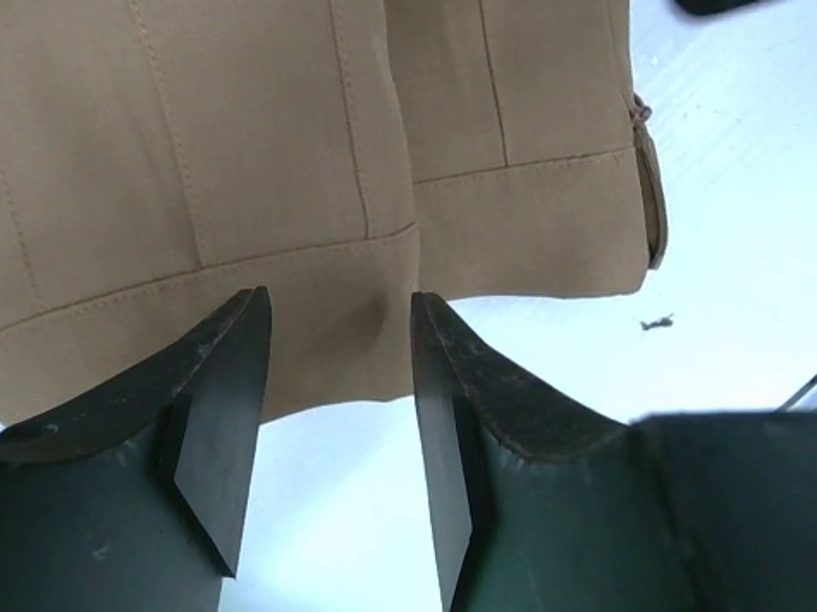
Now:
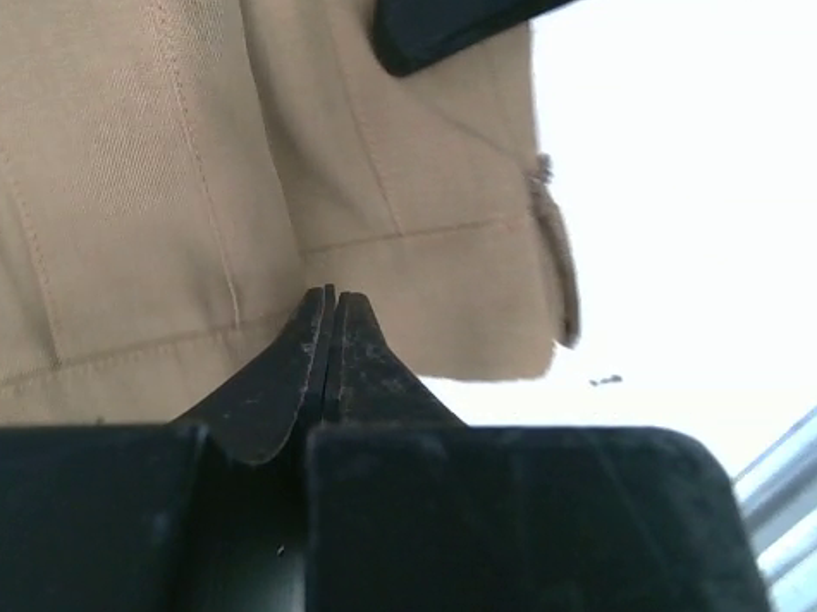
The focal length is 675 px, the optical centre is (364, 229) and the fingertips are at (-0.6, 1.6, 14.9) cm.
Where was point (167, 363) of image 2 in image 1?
[300, 269]
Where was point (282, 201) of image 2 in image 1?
[403, 132]
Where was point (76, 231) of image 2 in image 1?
[220, 138]
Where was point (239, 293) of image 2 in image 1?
[371, 209]
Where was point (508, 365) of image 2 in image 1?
[609, 282]
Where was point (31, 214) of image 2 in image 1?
[179, 120]
